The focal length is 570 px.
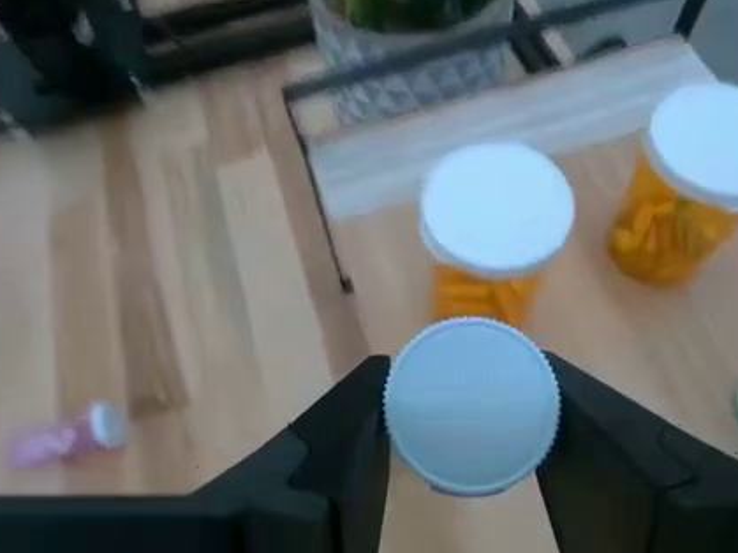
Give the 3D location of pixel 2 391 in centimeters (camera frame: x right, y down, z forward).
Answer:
(-24.0, 7.6, 39.0)

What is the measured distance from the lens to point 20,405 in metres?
0.383

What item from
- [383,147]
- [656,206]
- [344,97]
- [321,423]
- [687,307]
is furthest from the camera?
[344,97]

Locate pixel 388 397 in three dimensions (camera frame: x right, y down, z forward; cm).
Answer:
(0.3, 1.8, 8.4)

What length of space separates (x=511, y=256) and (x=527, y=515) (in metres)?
0.218

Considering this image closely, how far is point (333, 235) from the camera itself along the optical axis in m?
0.242

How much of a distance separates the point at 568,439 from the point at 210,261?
36.7 cm

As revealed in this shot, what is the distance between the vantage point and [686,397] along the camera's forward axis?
193 millimetres

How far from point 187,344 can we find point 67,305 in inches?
3.85

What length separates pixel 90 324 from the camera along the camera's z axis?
40.6 cm

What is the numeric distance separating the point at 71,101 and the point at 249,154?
0.513ft

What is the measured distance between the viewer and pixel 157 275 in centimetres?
41.8

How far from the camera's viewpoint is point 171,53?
0.503 metres

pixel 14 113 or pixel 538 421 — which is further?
pixel 14 113

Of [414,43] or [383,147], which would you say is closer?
[383,147]

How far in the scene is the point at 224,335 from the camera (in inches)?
15.33

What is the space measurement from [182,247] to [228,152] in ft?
0.293

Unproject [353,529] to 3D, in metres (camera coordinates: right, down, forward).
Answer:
(-0.002, 0.032, 0.072)

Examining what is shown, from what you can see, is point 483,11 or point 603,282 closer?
point 603,282

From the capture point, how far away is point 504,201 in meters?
0.164

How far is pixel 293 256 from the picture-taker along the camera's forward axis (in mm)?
411

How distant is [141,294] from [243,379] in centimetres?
10.3

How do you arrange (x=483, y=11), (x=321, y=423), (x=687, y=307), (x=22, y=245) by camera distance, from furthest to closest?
(x=22, y=245) → (x=483, y=11) → (x=687, y=307) → (x=321, y=423)
